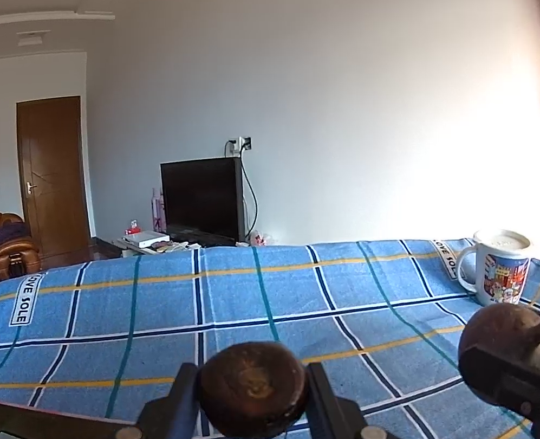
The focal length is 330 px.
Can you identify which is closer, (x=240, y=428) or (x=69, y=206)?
(x=240, y=428)

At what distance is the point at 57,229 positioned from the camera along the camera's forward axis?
3.65m

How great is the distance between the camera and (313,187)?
5.021 ft

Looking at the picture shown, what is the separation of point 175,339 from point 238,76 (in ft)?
5.68

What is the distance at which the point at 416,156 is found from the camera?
117.4 cm

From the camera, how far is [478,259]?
0.40m

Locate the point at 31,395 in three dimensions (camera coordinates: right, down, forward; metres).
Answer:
(-0.214, 0.145, 0.206)

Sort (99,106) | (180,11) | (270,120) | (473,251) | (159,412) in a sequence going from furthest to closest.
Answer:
(99,106) > (180,11) > (270,120) > (473,251) > (159,412)

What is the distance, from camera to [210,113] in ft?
6.48

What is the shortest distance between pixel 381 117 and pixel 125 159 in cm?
251.8

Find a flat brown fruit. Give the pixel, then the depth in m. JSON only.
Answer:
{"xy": [253, 389], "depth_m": 0.093}

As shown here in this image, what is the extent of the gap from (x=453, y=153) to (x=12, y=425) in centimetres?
131.4

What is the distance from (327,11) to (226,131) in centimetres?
91.6

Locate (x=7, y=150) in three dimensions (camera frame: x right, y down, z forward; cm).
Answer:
(-309.2, -102.9, 303.6)

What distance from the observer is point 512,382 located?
8.6 centimetres

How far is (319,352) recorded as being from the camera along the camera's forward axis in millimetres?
296

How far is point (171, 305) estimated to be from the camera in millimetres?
357

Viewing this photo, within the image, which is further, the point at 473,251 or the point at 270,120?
the point at 270,120
